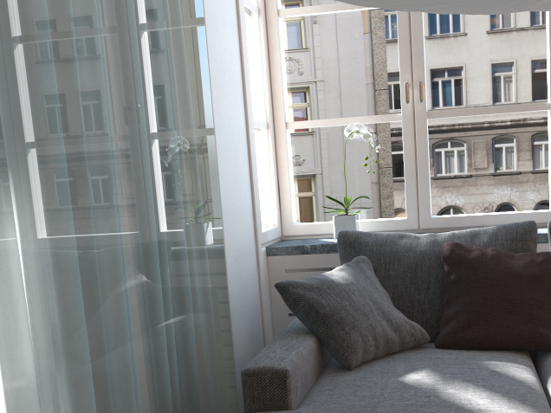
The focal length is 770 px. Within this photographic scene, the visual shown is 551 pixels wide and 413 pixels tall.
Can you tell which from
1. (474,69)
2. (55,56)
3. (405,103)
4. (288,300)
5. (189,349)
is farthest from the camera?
(474,69)

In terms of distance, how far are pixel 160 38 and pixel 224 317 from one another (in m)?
1.03

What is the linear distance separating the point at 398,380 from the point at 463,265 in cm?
68

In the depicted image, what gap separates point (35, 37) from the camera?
1755mm

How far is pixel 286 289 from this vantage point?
110 inches

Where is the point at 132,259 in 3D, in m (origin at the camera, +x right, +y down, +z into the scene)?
(-0.39, 0.15, 2.14)

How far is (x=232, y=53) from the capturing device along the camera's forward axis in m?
3.25

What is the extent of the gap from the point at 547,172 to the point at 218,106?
55705mm

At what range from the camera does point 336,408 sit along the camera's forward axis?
2.23 meters

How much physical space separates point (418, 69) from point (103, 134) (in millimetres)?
2040

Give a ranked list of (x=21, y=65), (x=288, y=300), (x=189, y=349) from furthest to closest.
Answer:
1. (x=288, y=300)
2. (x=189, y=349)
3. (x=21, y=65)

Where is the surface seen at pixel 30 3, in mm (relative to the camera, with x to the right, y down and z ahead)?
(-521, -430, 1749)

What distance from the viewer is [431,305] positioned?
2.99 m

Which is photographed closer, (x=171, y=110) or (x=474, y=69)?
(x=171, y=110)

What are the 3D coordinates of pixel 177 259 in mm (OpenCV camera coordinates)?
(-312, 170, 2463)

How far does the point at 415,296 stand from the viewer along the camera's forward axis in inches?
118

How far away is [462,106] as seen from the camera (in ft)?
191

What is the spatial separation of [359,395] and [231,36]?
1631 mm

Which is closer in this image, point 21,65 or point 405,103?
point 21,65

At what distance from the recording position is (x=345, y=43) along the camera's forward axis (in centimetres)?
6066

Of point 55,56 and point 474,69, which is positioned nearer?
point 55,56

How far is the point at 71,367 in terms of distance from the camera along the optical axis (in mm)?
1764

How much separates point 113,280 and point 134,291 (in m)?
0.13
